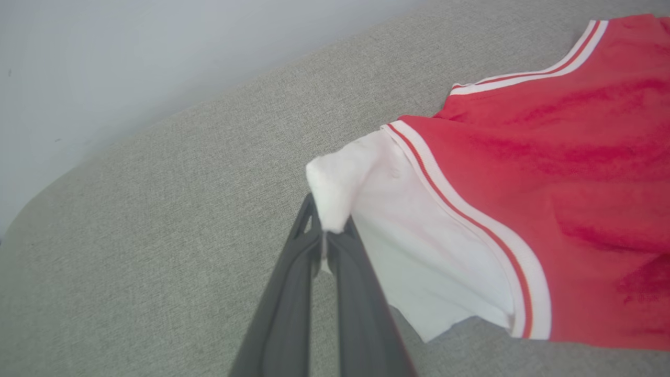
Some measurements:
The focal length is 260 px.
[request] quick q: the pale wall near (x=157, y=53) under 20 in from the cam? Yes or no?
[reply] yes
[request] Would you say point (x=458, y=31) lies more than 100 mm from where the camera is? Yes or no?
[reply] yes
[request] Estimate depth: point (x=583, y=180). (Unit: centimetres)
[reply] That's 15.7 cm.
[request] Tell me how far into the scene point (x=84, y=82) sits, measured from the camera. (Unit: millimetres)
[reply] Around 331 mm.
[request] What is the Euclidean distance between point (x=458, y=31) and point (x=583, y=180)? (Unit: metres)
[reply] Looks like 0.179 m.
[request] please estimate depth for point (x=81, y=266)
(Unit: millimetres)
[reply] That's 204 mm.
